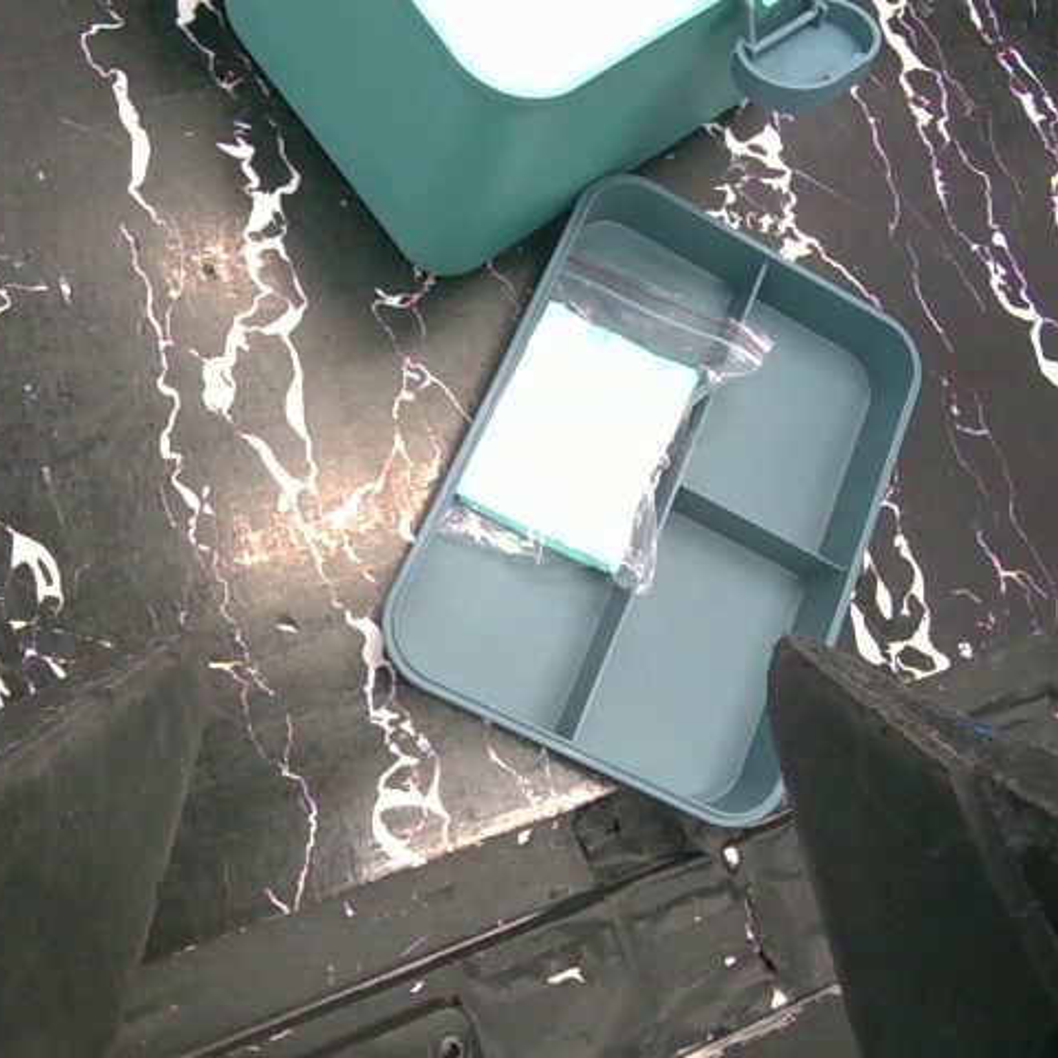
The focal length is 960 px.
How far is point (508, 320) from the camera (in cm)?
37.8
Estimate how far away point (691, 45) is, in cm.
29.1
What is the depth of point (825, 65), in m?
0.292
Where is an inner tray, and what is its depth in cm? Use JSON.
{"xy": [602, 671], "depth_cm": 35.8}
